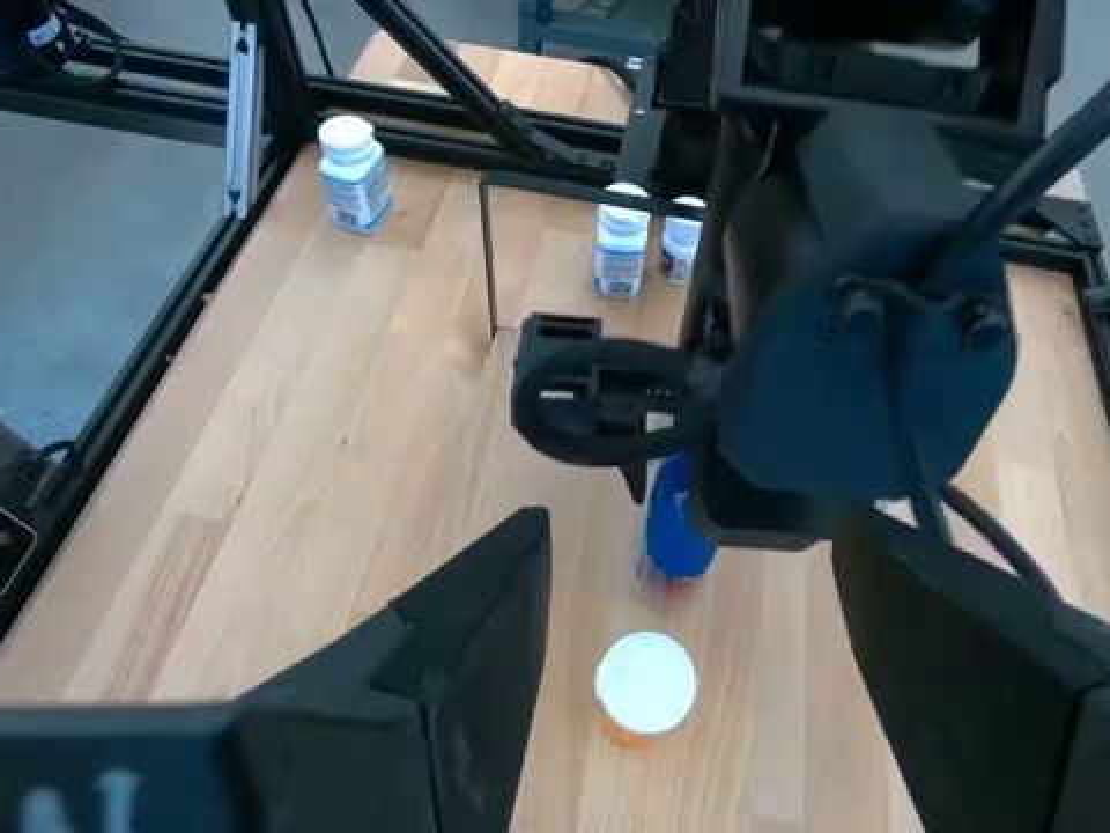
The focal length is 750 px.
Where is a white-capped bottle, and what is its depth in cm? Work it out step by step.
Position in the image: (354, 160)
Edges: (344, 117), (365, 231)
Size in the image = √((365 - 344)² + (231 - 117)²) = 116 px
Actual size ≈ 9.0 cm
Depth = focal length × actual size / size in the image = 750 × 9.0 / 116 = 58.2 cm
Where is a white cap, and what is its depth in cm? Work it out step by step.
Position in the image: (646, 672)
Edges: (611, 647), (683, 719)
Size in the image = √((683 - 611)² + (719 - 647)²) = 102 px
Actual size ≈ 4.6 cm
Depth = focal length × actual size / size in the image = 750 × 4.6 / 102 = 33.8 cm
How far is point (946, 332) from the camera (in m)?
0.151
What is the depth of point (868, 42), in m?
0.182
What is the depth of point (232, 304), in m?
0.583
